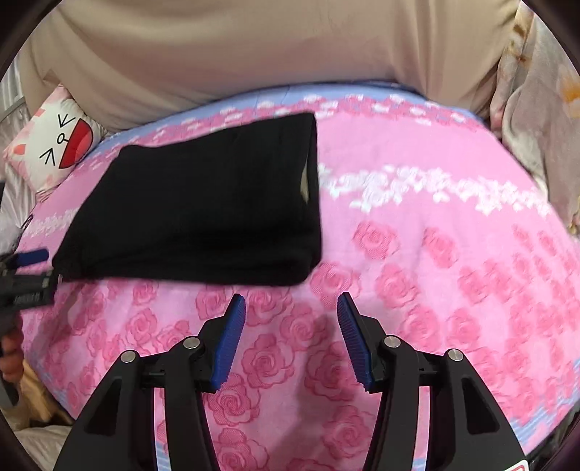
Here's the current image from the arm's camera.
How far from the camera would you say point (177, 336) is? -> The depth is 0.130 m.
Could you check which is nearer to the camera, point (206, 246) or point (276, 67)? -> Point (206, 246).
Quick one: point (394, 133) nearer the lens than point (143, 315)? -> no
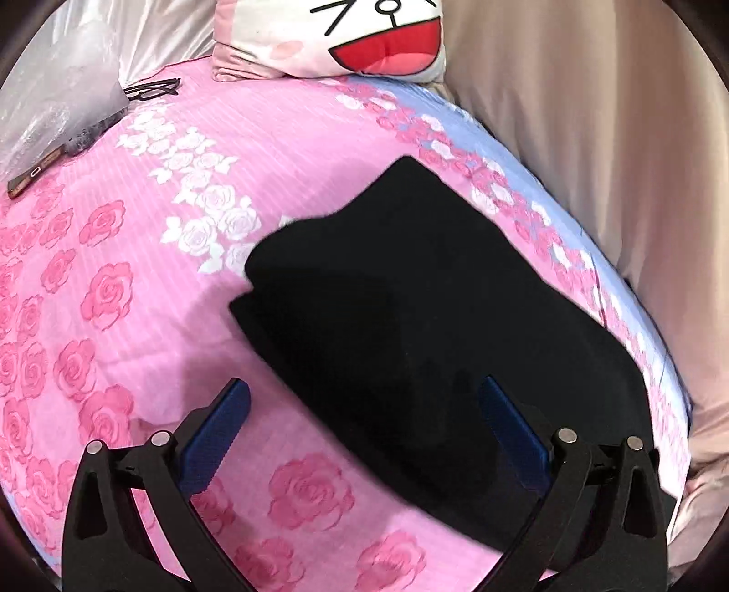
How far from the camera would you say point (271, 340) is? -> The depth is 0.121 m.
Could you check which is nearer to the camera, point (190, 317) or point (256, 103)? -> Point (190, 317).
Quick one: point (362, 206) nearer the lens than point (374, 355)? -> no
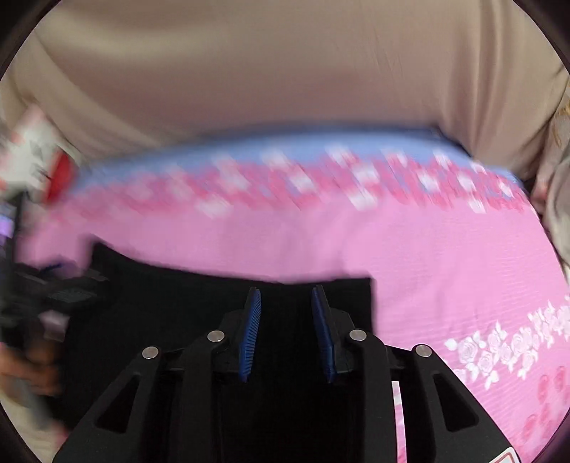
How far from the camera would you say point (295, 229) is? -> The depth is 0.228 m.
Could you check which is nearer to the camera, point (164, 87) or point (178, 128)? -> Point (164, 87).
Quick one: point (360, 315) nearer the lens than point (196, 78)? -> yes
